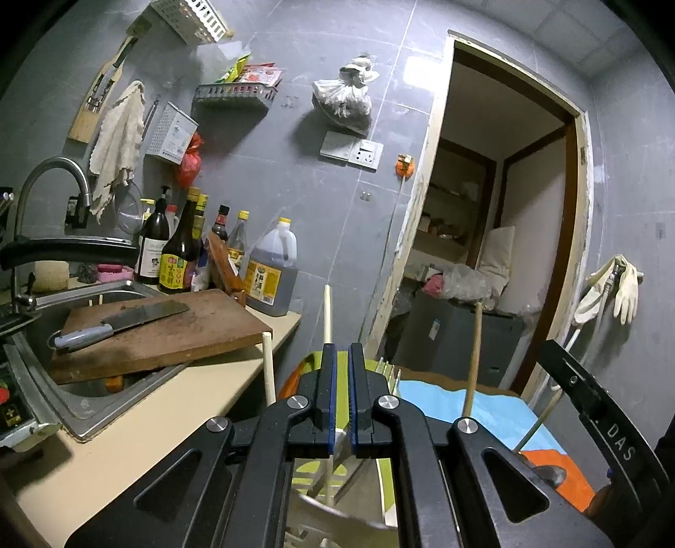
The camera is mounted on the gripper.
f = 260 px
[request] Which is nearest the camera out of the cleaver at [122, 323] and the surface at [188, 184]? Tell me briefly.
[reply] Looks like the cleaver at [122, 323].
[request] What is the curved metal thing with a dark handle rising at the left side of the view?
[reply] A kitchen faucet
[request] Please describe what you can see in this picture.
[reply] A black gripper points into a grey-tiled kitchen with a sink, a knife on a wooden board, a group of bottles, and an open doorway to another room.
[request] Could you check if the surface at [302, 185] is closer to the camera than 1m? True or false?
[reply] true
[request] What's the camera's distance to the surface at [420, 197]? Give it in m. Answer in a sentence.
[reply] It's roughly 0.707m from the lens.
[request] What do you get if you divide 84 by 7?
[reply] 12
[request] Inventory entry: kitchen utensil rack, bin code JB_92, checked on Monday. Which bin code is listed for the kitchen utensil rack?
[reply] The bin code listed is JB_92.
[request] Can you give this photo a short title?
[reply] Kitchen Corner Seen Past a Gripper
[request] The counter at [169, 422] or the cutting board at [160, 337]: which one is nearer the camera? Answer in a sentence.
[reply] The counter is in front.
